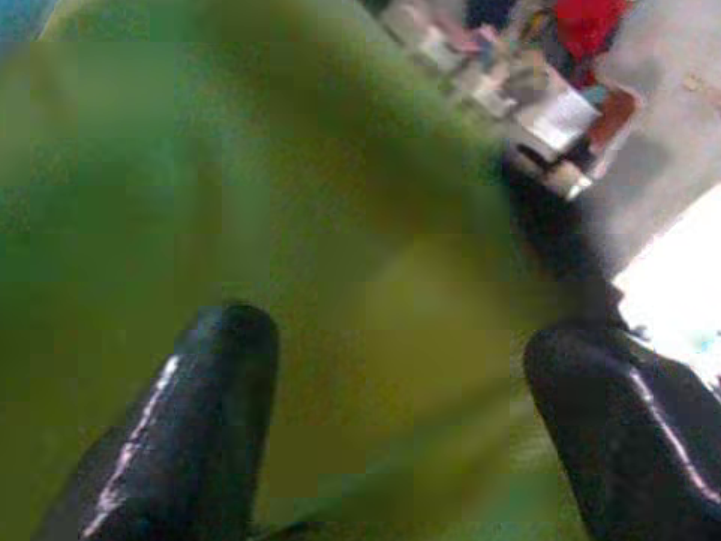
Prompt: Please tell me whether the spot at pixel x=269, y=379 or the spot at pixel x=86, y=487 is farther from the camera.
Response: The spot at pixel x=269, y=379.

Prompt: What's the range from the camera to the spot at pixel x=562, y=421? Measure in cm. Round it.
Response: Around 9 cm.

Prompt: Could you estimate how far the spot at pixel x=206, y=354 is from the camera? Measure in cm. Round it.
Response: Around 8 cm.

Prompt: Depth reading at the spot at pixel x=194, y=427? Measure in cm. Round it.
Response: Around 6 cm.

Prompt: What's the depth to the spot at pixel x=131, y=451? Measure in cm. Round it.
Response: Around 6 cm.

Prompt: Estimate how far from the lens the spot at pixel x=624, y=345 is. Measure in cm. Round it.
Response: Around 8 cm.

Prompt: Determine the distance from the spot at pixel x=562, y=421 to the spot at pixel x=194, y=427. Measure in cm. Round it.
Response: Around 5 cm.

